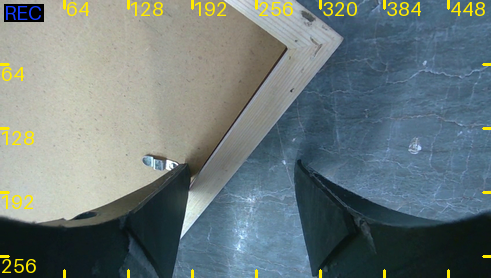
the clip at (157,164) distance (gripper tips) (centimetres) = 5
